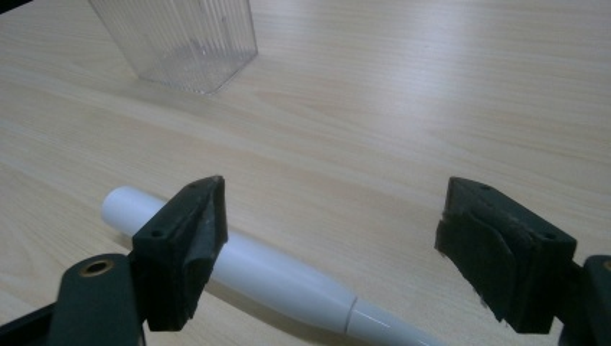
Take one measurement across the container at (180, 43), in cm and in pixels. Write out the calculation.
Physical span ≈ 12.3 cm
Edge pixels: (118, 46), (257, 46)
Span in the image = 257 − 118 = 139 px
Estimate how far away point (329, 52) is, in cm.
30.1
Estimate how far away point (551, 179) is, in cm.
18.2
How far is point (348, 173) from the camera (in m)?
0.203
